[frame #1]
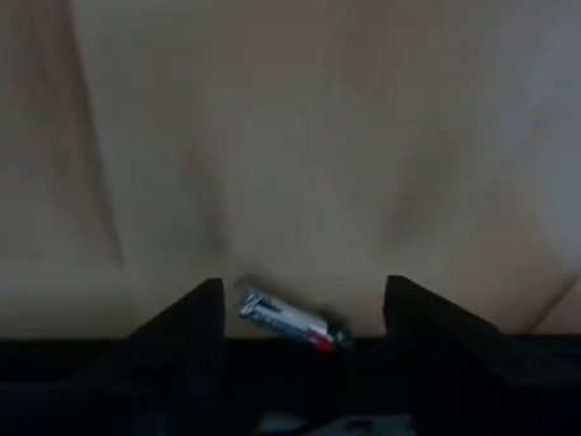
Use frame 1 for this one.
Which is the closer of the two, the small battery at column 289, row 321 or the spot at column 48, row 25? The spot at column 48, row 25.
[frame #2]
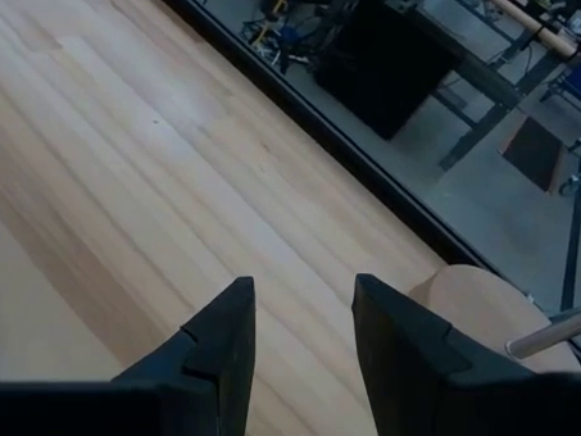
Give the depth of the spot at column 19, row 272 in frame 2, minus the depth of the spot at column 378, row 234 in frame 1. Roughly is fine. 8 centimetres.
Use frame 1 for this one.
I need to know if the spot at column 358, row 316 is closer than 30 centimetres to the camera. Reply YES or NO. YES.
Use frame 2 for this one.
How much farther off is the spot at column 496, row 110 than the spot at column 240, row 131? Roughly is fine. Around 224 centimetres.
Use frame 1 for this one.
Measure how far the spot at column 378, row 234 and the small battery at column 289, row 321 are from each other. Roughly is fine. Around 4 centimetres.
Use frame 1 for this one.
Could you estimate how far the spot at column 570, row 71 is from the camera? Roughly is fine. Around 9 centimetres.
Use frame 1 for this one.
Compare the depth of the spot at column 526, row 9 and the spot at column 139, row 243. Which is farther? The spot at column 139, row 243.
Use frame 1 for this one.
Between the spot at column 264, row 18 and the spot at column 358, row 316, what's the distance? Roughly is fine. Around 10 centimetres.
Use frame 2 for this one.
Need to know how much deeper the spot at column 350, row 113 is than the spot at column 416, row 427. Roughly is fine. Around 235 centimetres.
